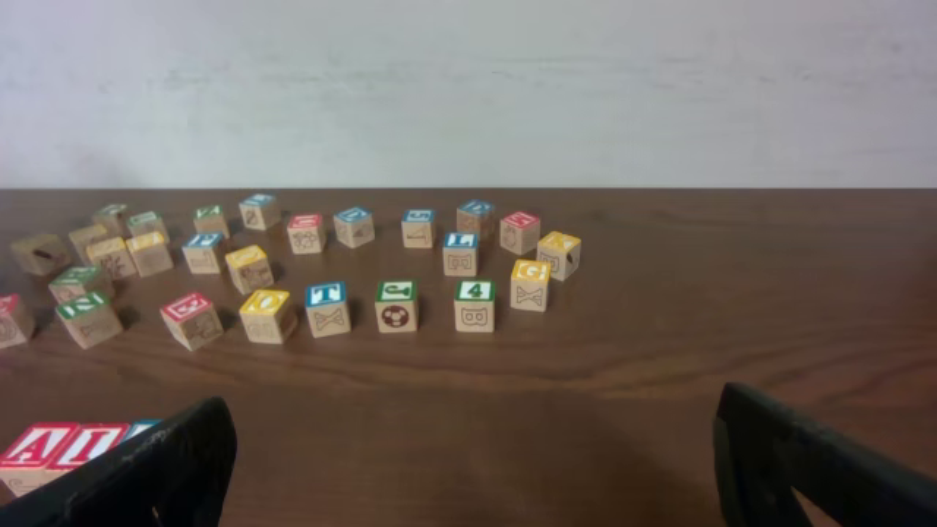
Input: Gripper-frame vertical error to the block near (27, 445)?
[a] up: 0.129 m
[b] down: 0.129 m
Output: b
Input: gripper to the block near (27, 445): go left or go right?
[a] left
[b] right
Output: a
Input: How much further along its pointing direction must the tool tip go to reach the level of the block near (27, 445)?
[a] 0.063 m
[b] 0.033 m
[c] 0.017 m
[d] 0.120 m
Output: d
